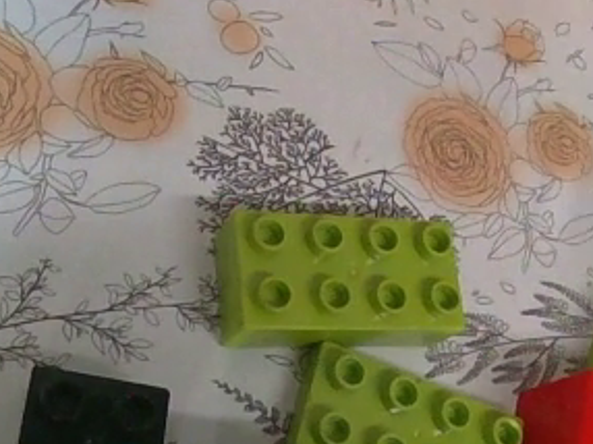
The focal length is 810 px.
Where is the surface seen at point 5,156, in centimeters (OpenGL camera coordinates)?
(-7.6, 1.7, -21.0)

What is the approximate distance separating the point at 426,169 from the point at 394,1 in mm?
61

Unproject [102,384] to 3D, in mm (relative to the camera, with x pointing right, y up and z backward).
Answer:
(-43, -36, -176)

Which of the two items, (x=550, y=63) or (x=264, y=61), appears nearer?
(x=264, y=61)

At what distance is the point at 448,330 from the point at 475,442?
32 mm

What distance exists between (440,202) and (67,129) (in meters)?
0.114

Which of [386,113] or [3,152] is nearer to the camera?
[3,152]

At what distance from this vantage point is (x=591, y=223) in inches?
10.89

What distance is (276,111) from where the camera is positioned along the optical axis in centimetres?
24.7

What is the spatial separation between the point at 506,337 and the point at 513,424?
3.5cm

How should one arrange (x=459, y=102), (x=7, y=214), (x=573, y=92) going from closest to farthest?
(x=7, y=214) → (x=459, y=102) → (x=573, y=92)

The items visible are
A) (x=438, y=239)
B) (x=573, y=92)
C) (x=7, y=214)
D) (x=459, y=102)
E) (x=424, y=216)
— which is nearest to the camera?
(x=7, y=214)

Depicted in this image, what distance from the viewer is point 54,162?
0.704 ft

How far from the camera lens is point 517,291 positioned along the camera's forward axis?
0.254m

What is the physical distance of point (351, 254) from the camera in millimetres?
213

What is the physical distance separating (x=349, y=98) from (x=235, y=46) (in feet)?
0.126

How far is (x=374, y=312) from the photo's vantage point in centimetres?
20.9

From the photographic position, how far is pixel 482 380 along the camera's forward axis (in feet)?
0.776

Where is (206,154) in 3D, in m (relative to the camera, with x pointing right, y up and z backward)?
(-0.026, 0.019, -0.232)

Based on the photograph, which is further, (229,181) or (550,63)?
(550,63)

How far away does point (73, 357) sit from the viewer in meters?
0.195

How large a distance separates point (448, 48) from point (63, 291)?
0.156 m

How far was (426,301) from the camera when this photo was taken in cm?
21.5
